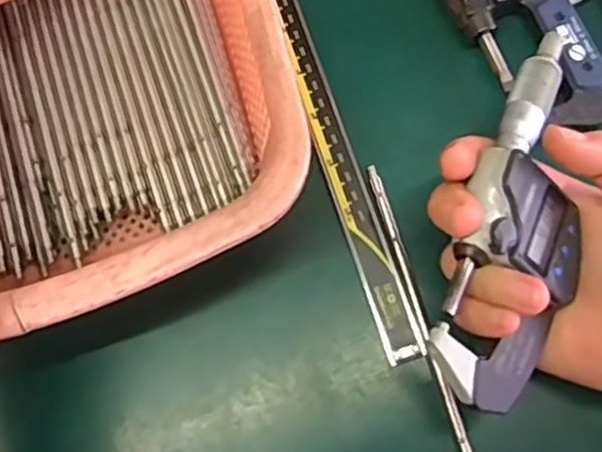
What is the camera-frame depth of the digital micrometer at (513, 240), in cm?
29.0
